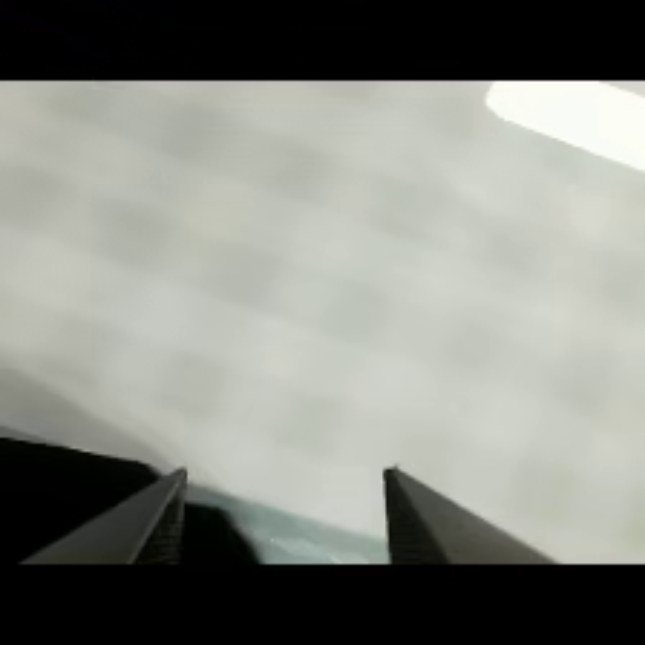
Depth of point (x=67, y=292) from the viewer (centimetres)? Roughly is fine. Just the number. 43
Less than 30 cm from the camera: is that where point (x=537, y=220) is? No
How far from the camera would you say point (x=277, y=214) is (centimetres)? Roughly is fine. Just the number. 44
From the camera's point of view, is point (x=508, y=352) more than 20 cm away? Yes
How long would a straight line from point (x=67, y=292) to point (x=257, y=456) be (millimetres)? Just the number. 162
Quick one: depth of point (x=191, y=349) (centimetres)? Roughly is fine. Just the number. 42
